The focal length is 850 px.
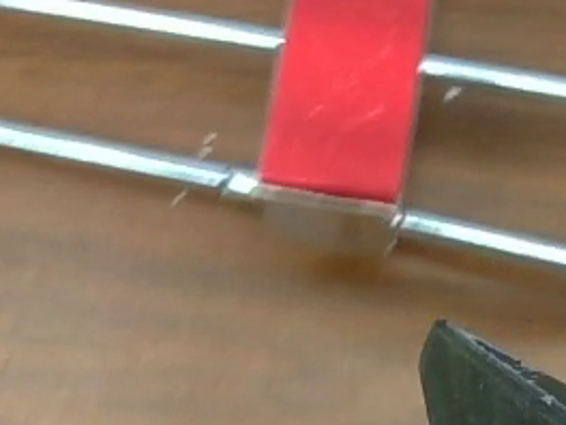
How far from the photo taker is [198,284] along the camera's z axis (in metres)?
0.310

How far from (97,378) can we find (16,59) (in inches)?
5.55

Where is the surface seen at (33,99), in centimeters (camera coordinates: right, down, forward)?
(-10.3, -4.7, 34.1)

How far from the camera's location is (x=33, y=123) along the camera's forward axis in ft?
1.108

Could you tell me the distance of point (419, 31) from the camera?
24.6 centimetres

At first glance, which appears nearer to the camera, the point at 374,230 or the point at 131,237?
the point at 374,230

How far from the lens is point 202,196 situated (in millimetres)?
321

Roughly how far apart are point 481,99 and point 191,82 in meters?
0.110

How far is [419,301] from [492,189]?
1.91 inches

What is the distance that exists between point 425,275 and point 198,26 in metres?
0.121

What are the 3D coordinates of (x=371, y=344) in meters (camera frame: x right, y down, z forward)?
(0.030, 0.046, 0.298)

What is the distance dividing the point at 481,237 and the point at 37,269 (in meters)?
0.163

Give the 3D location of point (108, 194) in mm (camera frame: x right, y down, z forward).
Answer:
(-68, -7, 325)

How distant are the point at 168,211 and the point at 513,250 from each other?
0.125 m

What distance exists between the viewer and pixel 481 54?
0.329 metres

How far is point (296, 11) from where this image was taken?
253 millimetres

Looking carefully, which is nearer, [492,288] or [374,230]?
[374,230]

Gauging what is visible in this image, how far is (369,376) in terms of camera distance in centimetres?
29.4

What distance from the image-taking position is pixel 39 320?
0.311 metres

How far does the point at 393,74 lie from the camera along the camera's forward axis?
242mm
